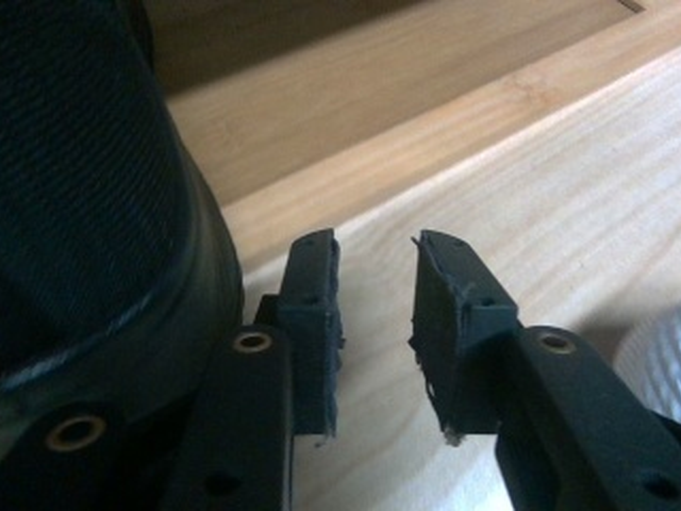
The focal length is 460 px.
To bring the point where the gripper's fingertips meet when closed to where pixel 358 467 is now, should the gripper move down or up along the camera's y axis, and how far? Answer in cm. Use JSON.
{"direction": "down", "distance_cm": 5.0}

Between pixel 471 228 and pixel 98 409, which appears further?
pixel 471 228

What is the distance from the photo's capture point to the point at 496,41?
20.3 centimetres

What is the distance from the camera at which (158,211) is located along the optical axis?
0.096 meters

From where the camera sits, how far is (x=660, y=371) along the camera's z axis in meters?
0.128

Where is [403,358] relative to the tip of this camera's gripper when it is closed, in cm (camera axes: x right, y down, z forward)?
(1.0, 2.4, 2.5)

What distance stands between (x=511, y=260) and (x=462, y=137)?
2.02 inches

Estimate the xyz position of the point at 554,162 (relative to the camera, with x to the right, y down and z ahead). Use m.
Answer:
(0.082, -0.035, 0.176)

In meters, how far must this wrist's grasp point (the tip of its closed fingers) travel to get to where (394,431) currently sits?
0.045

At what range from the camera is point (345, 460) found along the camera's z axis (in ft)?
0.406

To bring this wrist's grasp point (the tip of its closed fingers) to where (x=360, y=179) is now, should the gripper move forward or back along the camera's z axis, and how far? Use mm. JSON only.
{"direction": "forward", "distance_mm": 48}

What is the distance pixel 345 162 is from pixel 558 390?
0.387 feet

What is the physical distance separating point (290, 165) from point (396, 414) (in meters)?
0.090

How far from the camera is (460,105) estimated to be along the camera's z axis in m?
0.182

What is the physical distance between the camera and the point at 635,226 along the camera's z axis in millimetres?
164

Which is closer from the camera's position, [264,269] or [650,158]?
[264,269]

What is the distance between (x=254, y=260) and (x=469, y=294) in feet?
0.270

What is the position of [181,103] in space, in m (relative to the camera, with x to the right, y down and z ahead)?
(-0.060, -0.058, 0.174)

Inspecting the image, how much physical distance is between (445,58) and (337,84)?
0.050 meters

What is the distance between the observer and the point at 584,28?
212 mm

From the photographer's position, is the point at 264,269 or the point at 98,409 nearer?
the point at 98,409

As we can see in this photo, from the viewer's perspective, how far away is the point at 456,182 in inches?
6.67

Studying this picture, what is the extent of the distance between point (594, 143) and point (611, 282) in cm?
6.2

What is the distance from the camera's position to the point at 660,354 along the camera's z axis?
128 mm

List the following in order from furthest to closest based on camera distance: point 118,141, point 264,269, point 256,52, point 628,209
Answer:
1. point 256,52
2. point 628,209
3. point 264,269
4. point 118,141

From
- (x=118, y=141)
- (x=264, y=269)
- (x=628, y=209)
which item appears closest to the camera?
(x=118, y=141)

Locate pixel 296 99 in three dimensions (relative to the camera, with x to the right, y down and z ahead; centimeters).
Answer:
(-1.7, -6.1, 17.8)
